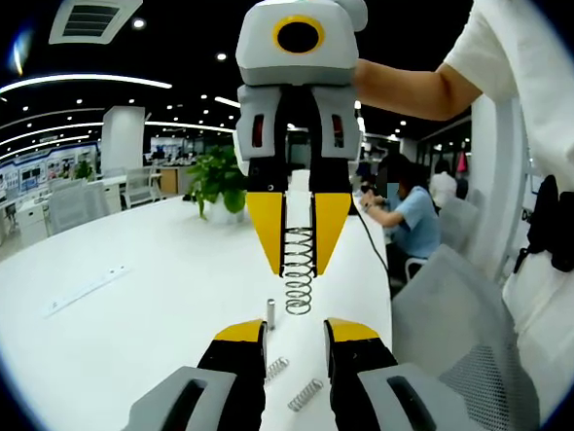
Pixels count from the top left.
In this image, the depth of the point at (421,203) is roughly 0.91 m.
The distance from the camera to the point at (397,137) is 5.28 m.
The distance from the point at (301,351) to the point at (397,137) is 6.54 m.
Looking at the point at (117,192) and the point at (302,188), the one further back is the point at (117,192).
